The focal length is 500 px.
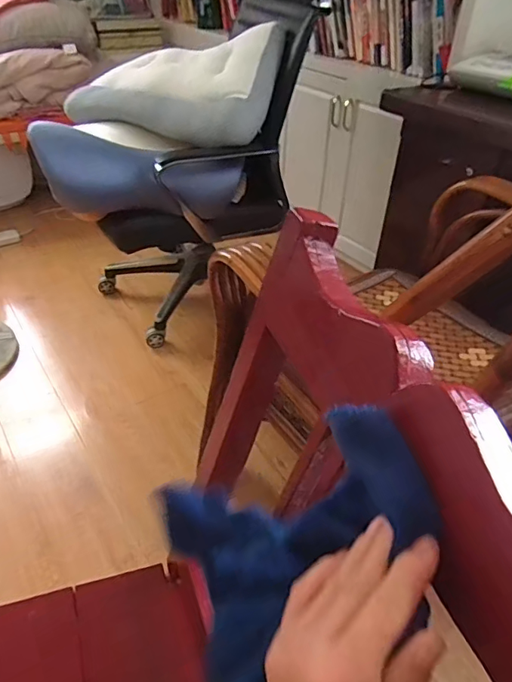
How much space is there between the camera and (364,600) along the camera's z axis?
0.225 meters

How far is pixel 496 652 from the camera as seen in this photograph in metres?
0.211

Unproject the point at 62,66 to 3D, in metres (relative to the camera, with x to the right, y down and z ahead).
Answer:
(-0.799, -1.132, 2.050)

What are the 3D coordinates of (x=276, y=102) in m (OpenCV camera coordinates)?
(0.054, -0.642, 1.334)

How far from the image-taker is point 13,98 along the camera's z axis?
79.86 inches

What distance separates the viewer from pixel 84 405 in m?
1.448

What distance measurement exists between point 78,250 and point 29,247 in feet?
0.692

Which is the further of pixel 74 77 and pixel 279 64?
pixel 74 77

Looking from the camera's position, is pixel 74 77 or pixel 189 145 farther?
pixel 74 77

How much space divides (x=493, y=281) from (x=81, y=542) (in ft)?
4.152

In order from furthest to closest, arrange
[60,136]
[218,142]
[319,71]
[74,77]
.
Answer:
[74,77] → [319,71] → [218,142] → [60,136]

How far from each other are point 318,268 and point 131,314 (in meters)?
1.459

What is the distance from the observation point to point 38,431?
135.4 cm

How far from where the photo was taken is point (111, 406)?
1.442m

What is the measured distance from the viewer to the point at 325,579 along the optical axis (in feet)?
0.841

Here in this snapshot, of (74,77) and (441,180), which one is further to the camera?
(74,77)

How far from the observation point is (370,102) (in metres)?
1.753

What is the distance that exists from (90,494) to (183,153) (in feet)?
2.925

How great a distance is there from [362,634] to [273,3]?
1667 millimetres

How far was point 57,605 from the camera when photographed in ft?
1.879

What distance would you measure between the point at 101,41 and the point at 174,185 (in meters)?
1.457

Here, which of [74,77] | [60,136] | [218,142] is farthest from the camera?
[74,77]

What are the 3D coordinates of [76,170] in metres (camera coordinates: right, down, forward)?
(-0.465, -0.441, 1.287)
